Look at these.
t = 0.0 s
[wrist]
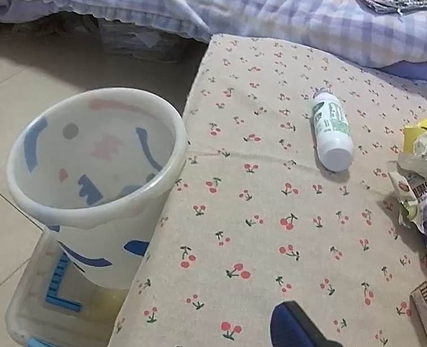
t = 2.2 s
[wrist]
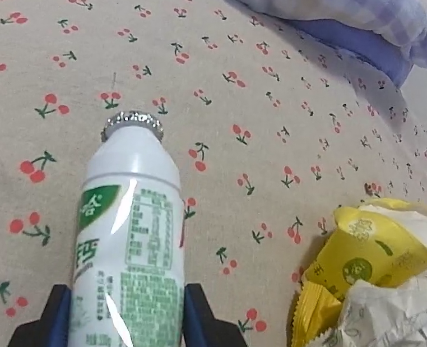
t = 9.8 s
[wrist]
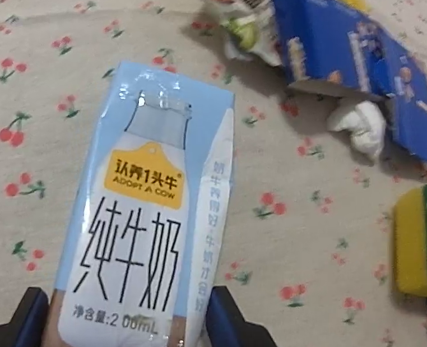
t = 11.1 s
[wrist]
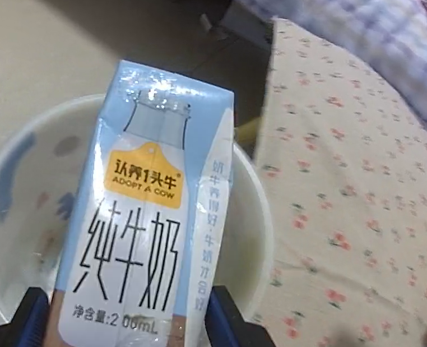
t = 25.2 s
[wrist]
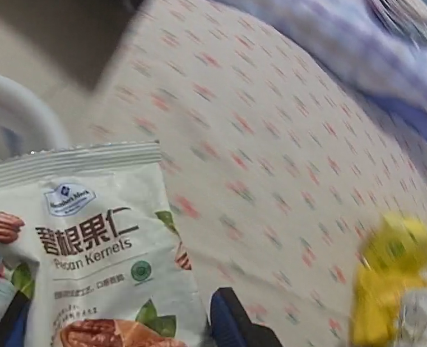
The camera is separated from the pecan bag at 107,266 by 0.105 m.
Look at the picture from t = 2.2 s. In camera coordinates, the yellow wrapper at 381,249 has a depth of 0.162 m.
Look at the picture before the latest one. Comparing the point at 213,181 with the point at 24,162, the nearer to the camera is the point at 213,181.
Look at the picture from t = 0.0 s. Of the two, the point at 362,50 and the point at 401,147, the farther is the point at 362,50.
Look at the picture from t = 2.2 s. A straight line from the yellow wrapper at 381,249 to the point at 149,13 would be 0.210 m long.
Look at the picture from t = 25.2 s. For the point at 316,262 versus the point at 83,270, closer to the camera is the point at 83,270.
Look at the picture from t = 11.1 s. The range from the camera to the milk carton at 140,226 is 0.106 m.
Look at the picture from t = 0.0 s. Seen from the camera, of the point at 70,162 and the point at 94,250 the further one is the point at 70,162.
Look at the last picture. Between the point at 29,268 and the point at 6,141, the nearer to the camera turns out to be the point at 29,268.
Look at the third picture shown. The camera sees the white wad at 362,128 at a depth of 0.197 m.
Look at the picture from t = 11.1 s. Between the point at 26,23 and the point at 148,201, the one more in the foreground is the point at 148,201.
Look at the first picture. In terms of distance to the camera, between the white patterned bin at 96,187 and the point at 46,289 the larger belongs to the white patterned bin at 96,187.
